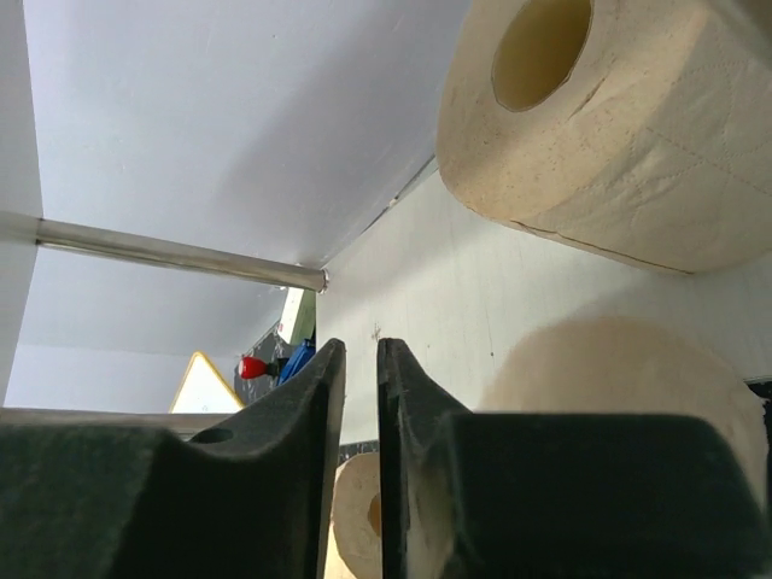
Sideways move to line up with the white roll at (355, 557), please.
0.6 inches left.
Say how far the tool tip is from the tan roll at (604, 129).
About 3.7 inches.
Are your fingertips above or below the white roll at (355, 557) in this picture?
Above.
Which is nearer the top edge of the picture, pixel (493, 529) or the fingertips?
The fingertips.
